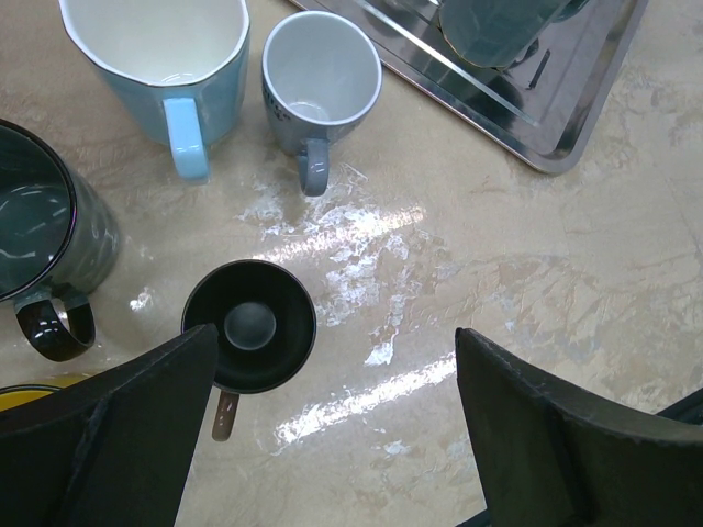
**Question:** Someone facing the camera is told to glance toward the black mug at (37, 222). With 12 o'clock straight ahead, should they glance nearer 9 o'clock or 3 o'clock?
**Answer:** 3 o'clock

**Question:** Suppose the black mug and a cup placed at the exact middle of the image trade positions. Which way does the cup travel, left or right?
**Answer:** left

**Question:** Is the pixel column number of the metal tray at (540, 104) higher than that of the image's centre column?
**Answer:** yes

